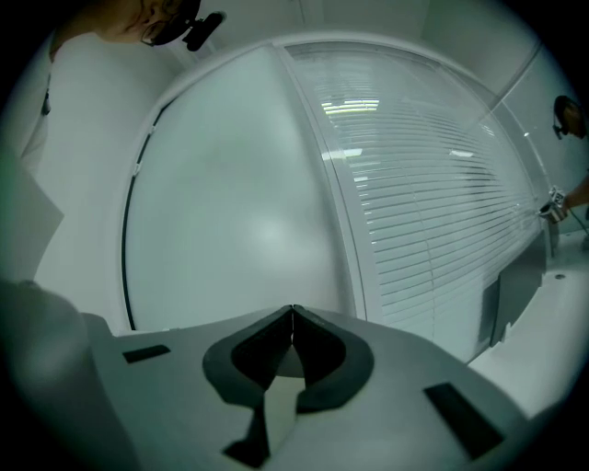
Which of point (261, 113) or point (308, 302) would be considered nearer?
point (308, 302)

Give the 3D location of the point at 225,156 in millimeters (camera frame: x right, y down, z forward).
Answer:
(-203, -238, 360)

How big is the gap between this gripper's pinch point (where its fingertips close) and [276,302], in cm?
20.1

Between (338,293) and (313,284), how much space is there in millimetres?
55

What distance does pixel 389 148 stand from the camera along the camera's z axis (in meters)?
0.28

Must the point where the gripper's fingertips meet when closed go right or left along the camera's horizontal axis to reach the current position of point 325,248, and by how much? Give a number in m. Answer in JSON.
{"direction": "right", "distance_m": 0.072}

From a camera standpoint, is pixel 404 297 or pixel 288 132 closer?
pixel 404 297

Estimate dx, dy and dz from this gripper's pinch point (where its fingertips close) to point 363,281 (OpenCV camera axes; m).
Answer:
(0.143, 0.036, 0.139)

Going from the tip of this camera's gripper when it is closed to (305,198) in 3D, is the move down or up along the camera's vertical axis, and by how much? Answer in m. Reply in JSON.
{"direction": "up", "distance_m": 0.138}

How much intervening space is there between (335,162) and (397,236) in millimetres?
214

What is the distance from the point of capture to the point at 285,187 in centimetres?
31.5

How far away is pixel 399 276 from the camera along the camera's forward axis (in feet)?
0.81

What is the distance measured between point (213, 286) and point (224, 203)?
0.21 m

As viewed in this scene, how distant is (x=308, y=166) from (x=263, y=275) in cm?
27.4

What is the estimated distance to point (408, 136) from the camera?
0.28 metres

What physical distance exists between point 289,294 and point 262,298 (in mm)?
62

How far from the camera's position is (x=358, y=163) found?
29.0cm

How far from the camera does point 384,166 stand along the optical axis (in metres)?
0.28

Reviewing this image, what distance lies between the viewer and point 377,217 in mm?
270

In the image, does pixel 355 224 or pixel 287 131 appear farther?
pixel 287 131

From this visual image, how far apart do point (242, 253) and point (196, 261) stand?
149mm

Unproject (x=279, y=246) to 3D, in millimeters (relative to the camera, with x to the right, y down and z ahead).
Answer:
(-32, 22, 299)

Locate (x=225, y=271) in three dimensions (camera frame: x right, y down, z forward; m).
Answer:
(-0.167, 0.087, 0.312)

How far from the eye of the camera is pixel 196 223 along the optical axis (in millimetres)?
345

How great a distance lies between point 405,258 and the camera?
0.25 m
